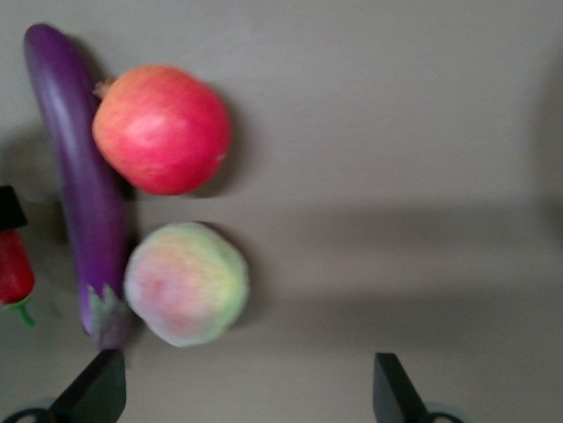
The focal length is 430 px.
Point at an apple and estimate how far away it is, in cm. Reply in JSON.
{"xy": [162, 129], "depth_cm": 23.2}
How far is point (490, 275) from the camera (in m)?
0.29
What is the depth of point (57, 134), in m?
0.27
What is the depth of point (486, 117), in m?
0.28
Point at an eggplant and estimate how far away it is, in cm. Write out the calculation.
Position in the image: (82, 184)
Endpoints: (54, 28), (110, 288)
Size in pixels = sqrt((110 - 54)**2 + (288 - 28)**2) = 266 px
Actual size ~ 17.7 cm
Distance from the camera = focal length * actual size / size in pixels = 430 * 17.7 / 266 = 28.6 cm
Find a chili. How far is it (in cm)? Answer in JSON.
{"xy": [4, 270], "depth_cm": 27.0}
